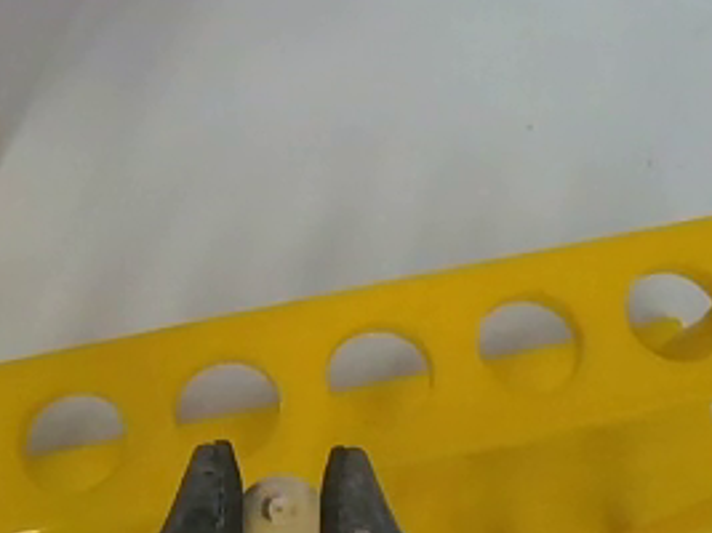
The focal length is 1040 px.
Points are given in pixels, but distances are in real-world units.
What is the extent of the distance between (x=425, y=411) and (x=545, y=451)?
0.287 feet

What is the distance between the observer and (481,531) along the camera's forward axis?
0.28m

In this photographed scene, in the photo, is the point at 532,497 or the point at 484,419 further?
the point at 532,497

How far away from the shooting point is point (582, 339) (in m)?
0.22

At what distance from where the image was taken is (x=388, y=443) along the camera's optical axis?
20.9 cm

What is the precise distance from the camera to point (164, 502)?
203mm

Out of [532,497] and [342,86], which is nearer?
[532,497]

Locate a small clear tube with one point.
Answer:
(284, 526)

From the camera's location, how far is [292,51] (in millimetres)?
346

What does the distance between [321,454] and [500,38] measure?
0.19 m

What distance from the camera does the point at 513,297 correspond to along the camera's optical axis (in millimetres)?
223

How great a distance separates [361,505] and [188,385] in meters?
0.11

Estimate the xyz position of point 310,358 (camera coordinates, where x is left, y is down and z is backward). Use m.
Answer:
(0.010, 0.019, -0.215)

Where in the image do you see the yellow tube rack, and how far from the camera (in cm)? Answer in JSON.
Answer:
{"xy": [316, 398], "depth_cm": 21.2}

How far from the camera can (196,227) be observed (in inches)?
12.67

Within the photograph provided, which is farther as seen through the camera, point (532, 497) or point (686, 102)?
point (686, 102)

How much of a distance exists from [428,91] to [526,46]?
0.04 m

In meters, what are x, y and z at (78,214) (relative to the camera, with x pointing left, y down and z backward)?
(0.086, -0.016, -0.322)

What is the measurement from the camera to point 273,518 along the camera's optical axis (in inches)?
5.18
